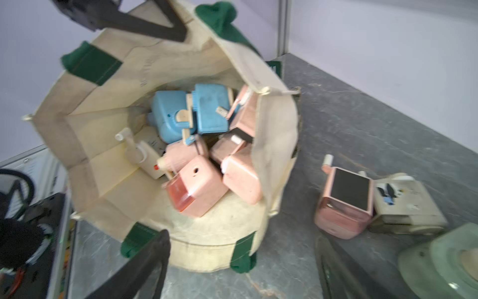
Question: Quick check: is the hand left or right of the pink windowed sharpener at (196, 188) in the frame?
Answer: right

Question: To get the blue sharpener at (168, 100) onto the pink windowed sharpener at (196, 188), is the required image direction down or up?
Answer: down

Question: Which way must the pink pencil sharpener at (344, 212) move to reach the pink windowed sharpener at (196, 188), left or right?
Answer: left

